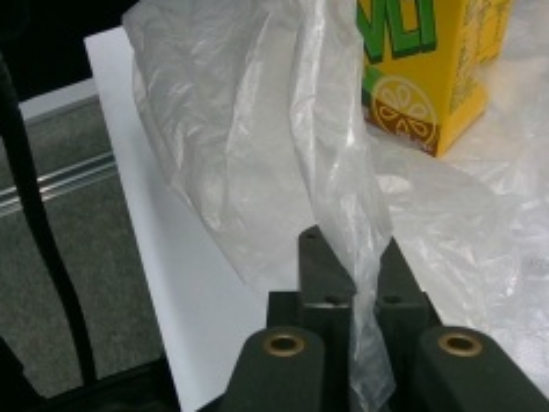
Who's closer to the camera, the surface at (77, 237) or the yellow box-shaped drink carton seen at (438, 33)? the yellow box-shaped drink carton seen at (438, 33)
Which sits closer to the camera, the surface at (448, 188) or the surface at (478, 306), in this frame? the surface at (478, 306)
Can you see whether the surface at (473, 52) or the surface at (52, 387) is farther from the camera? the surface at (52, 387)
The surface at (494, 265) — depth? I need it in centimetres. 18.8 centimetres
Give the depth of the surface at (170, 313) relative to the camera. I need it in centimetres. 20.3 centimetres
